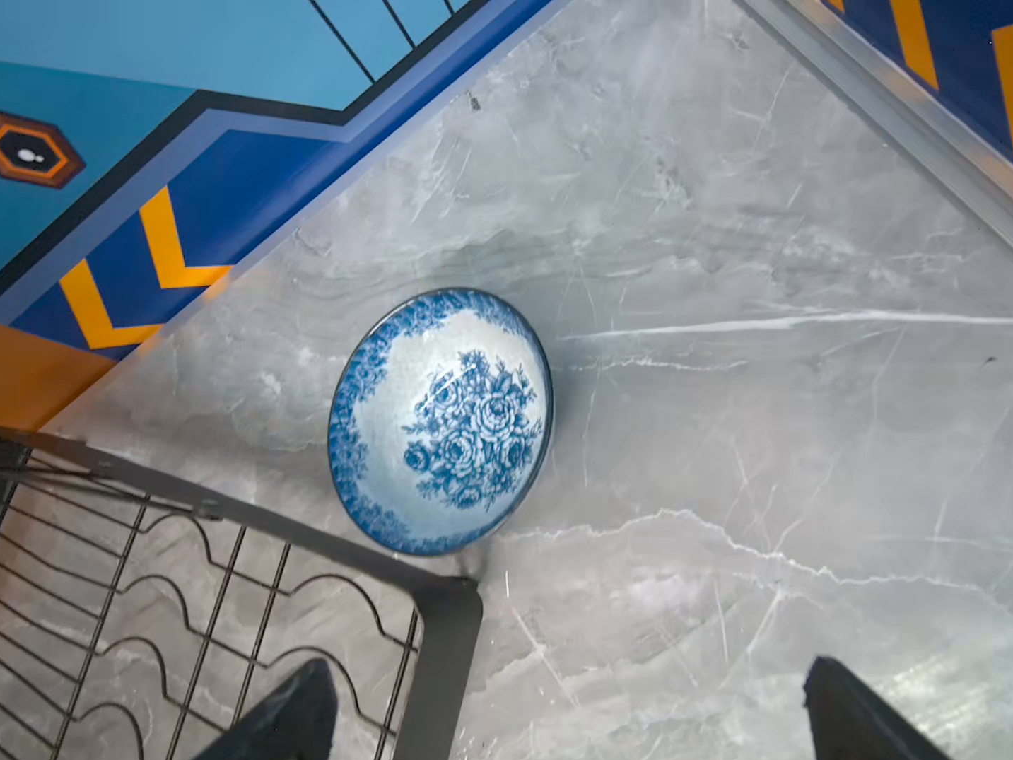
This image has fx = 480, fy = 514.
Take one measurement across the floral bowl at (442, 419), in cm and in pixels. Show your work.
True span ~ 11.2 cm
Opposite edges: (329, 422), (552, 422)
Span in the image = 552 - 329 = 223 px
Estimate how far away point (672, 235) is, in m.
0.27
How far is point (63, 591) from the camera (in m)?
0.35
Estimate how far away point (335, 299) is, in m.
0.33
